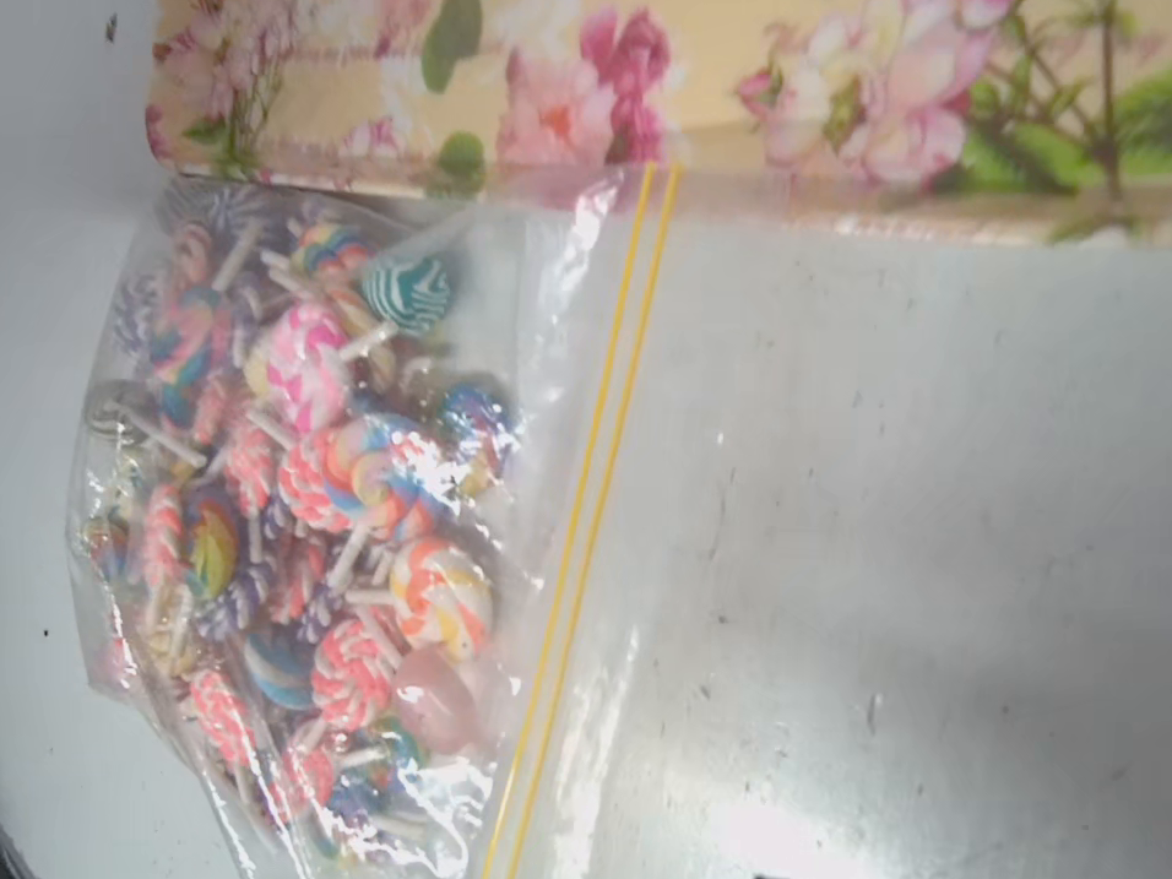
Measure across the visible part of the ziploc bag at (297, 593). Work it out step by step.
Actual span ~ 17.5 cm
Opposite edges: (237, 864), (383, 212)
Span in the image = sqrt((383 - 237)**2 + (864 - 212)**2) = 668 px
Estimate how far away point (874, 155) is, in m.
0.129
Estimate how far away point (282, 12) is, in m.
0.236
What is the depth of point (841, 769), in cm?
13.3
